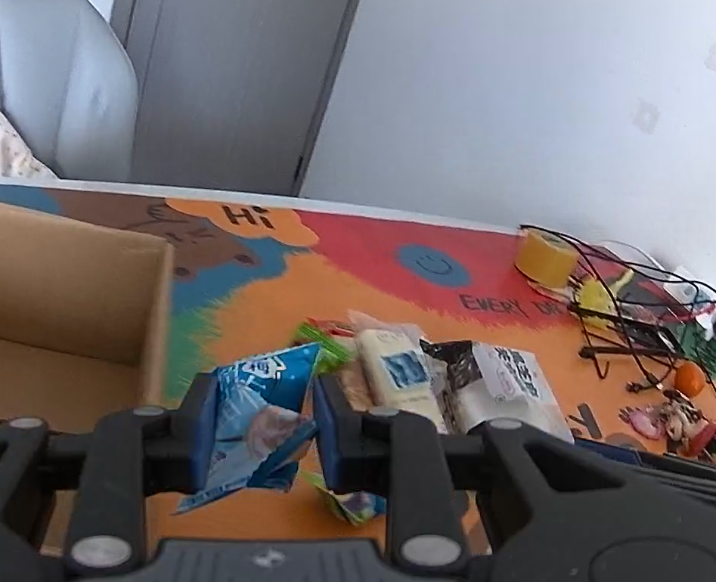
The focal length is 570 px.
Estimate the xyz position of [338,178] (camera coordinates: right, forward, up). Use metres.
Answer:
(-0.068, 2.044, 0.411)

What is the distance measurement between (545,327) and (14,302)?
532 mm

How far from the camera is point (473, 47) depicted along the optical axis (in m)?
1.416

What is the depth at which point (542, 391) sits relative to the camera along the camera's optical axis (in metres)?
0.234

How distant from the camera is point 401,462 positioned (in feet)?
0.291

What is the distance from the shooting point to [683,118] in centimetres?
90.4

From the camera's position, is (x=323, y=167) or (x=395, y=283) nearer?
(x=395, y=283)

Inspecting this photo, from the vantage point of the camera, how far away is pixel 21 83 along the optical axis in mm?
776

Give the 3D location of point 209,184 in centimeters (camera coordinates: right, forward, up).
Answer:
(-58.5, 214.9, 42.0)

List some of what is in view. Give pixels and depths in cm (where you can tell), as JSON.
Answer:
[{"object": "colourful cartoon-print table mat", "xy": [275, 271], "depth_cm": 52.4}, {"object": "tiny green-and-blue wrapper", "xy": [354, 502]}, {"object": "grey padded armchair", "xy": [3, 75], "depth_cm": 74.5}, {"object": "crinkled blue foil snack packet", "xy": [264, 419], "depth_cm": 13.6}]

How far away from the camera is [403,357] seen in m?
0.382

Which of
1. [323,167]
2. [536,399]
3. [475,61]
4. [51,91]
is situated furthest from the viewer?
[323,167]

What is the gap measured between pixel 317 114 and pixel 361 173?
1.378 ft

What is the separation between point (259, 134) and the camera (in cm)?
211.9

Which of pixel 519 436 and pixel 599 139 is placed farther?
pixel 599 139

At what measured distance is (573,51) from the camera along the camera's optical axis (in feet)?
3.695

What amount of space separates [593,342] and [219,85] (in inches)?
67.60

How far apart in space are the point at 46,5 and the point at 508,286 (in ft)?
2.835
